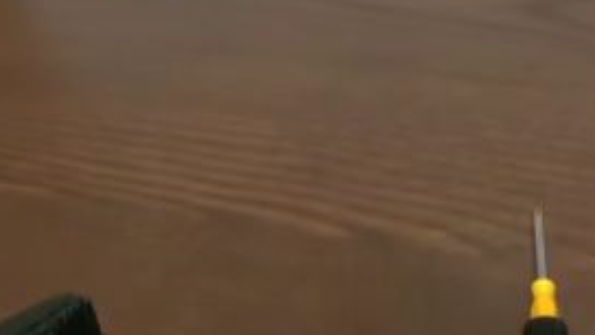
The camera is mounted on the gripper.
Seen from the camera, the spot at pixel (324,9) lies at a depth of 0.537 meters.
The 3D distance between the spot at pixel (537,320) and the spot at pixel (57,42) comes to 0.399 meters.
Of the spot at pixel (425,294) and the spot at pixel (57,42), the lower depth value goes to the spot at pixel (425,294).
Of the spot at pixel (537,320) and the spot at pixel (272,220), the one nearer the lens is the spot at pixel (537,320).
Comparing the spot at pixel (561,193) and the spot at pixel (442,99), the more distant object is the spot at pixel (442,99).
